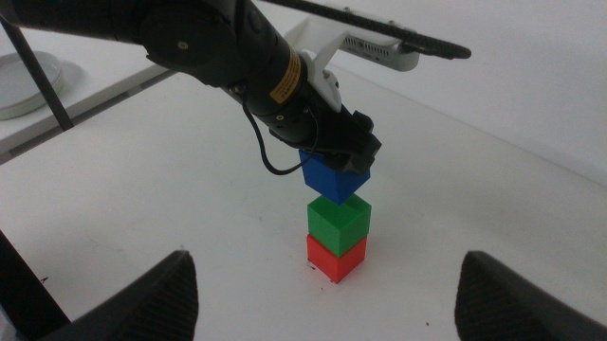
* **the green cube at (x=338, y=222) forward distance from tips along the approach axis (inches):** 11.7
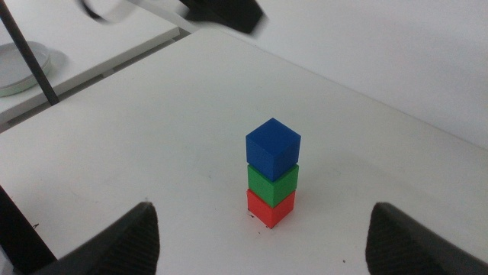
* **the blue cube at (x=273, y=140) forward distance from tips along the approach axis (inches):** 11.5
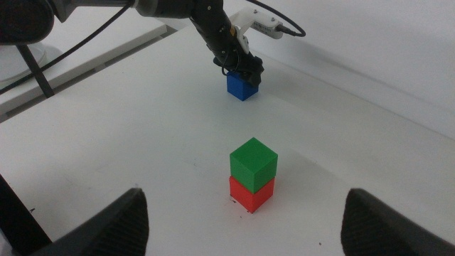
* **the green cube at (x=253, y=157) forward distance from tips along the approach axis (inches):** 12.2
